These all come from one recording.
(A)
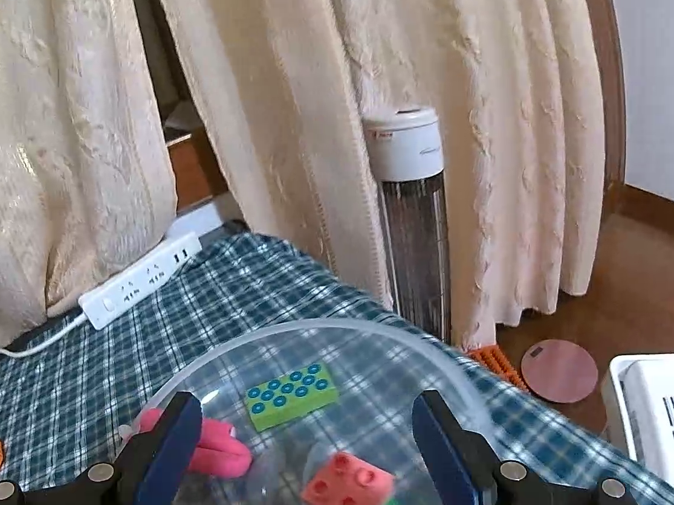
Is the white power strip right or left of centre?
left
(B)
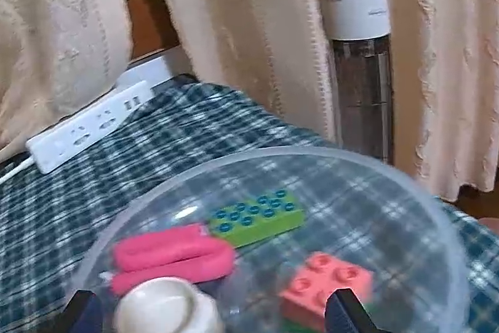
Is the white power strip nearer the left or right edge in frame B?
left
